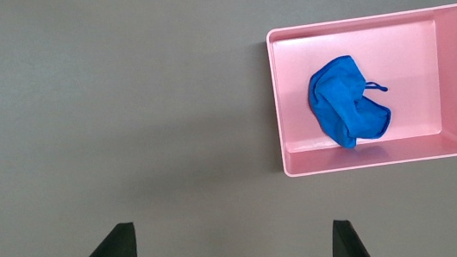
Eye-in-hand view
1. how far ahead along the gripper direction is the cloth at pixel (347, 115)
about 0.403 m
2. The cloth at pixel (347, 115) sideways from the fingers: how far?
0.168 m to the right
